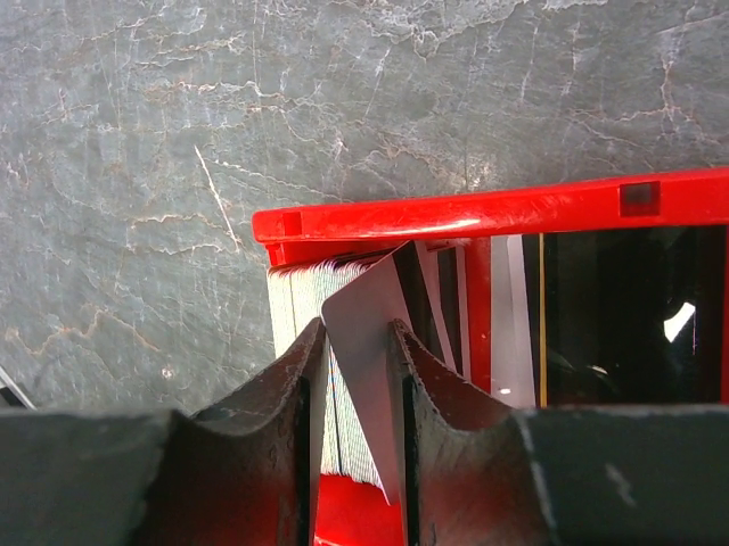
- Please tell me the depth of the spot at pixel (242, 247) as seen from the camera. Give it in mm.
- around 257 mm
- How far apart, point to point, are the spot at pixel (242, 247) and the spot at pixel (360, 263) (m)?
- around 0.126 m
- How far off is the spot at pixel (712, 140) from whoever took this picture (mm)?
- around 141 mm
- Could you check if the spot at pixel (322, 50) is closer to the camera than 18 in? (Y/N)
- Y
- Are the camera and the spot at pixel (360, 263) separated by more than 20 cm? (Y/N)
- N
